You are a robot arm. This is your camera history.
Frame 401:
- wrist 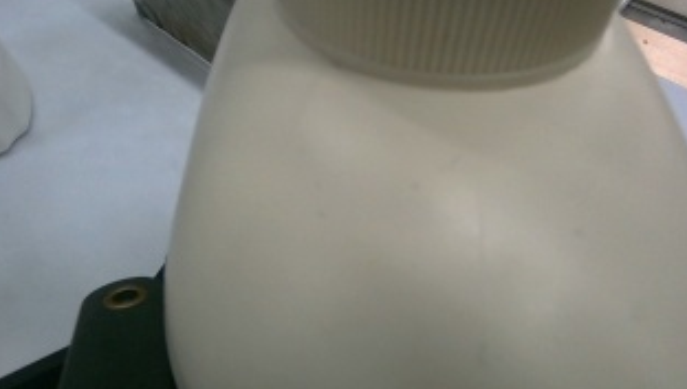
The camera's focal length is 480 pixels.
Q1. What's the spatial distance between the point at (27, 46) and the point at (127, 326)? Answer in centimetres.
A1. around 31.7 cm

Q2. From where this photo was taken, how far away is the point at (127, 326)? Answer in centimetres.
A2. around 7.7 cm

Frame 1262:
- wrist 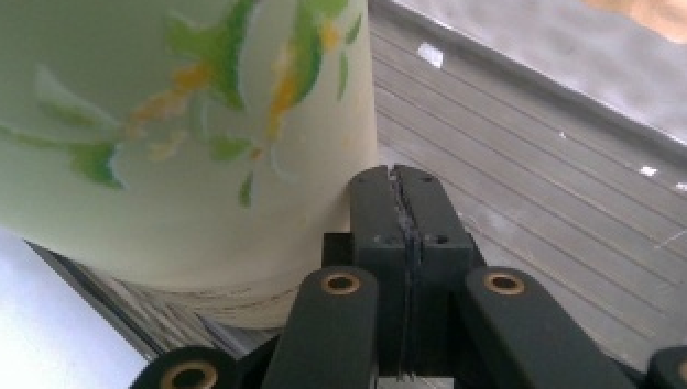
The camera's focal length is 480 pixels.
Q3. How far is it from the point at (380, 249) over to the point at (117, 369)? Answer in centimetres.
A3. around 12.3 cm

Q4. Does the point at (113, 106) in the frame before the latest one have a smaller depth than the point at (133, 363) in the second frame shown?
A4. no

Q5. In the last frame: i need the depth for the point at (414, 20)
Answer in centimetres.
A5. around 20.2 cm

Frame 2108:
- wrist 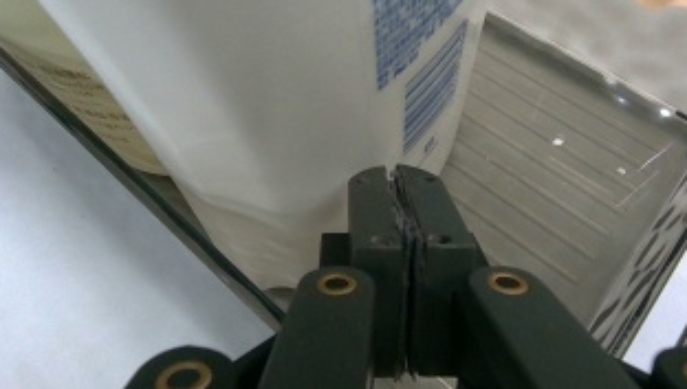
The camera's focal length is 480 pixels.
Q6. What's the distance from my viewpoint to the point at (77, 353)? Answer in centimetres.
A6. around 15.5 cm

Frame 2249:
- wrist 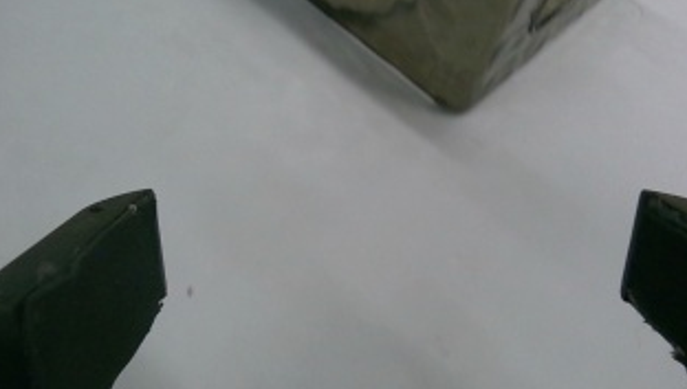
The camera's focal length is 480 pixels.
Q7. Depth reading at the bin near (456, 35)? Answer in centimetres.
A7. around 18.2 cm

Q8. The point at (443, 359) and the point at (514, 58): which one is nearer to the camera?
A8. the point at (443, 359)

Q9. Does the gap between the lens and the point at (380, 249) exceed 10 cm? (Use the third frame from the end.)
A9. no

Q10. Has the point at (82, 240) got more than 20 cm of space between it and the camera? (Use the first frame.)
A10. yes

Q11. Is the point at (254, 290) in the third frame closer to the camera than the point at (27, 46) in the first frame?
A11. yes

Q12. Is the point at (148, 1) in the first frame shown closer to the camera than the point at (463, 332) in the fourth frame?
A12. no

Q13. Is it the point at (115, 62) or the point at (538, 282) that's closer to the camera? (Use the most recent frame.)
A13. the point at (538, 282)

